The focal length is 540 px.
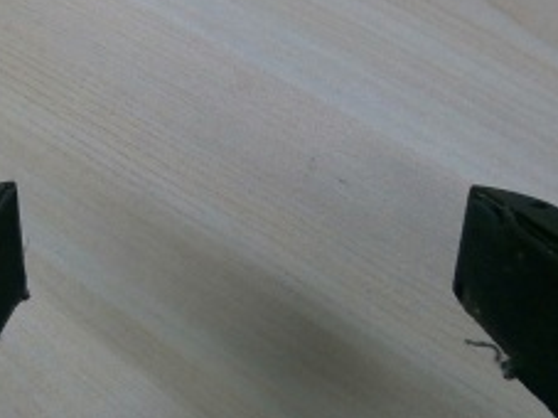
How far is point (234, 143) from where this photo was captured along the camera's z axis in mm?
153

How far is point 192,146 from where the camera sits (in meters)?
0.152

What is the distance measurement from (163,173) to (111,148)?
0.017 metres

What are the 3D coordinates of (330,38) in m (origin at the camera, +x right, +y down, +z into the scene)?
(0.015, -0.051, 0.162)

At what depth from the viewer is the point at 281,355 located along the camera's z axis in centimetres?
14.1

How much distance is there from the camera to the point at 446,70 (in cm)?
16.1

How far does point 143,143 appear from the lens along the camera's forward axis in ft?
0.498

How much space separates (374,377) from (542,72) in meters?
0.098

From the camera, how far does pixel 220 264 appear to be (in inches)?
5.73

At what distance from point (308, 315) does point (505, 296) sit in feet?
0.207

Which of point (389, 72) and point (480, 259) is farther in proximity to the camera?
point (389, 72)

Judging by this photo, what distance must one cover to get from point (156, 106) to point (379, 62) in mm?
67

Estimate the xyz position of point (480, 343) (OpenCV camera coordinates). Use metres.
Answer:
(0.049, 0.033, 0.145)

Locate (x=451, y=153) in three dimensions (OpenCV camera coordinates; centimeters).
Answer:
(4.6, -1.6, 15.6)

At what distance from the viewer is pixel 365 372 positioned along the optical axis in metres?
0.142

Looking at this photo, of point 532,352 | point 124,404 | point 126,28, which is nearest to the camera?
point 532,352

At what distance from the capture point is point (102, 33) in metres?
0.159

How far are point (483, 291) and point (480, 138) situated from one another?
0.245 feet

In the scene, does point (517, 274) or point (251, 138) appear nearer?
point (517, 274)

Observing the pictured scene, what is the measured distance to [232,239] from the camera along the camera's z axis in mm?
147

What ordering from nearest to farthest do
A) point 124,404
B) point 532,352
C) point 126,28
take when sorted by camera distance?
1. point 532,352
2. point 124,404
3. point 126,28

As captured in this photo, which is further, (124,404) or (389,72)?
(389,72)
